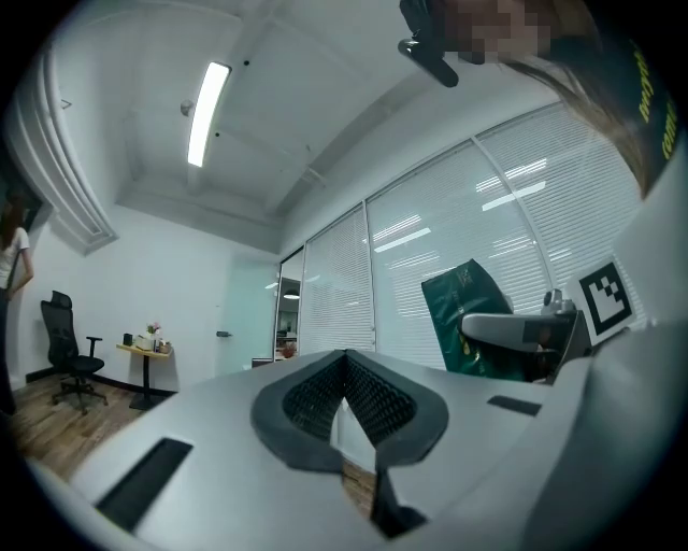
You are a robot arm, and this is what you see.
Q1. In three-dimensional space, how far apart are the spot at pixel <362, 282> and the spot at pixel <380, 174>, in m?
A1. About 1.105m.

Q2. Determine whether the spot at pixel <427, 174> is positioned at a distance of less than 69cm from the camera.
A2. No.

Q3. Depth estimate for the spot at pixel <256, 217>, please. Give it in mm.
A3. Depth: 2871mm.

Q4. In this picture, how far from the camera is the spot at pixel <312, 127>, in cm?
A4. Around 167.0cm.

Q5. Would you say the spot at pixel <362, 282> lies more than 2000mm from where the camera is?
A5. No.

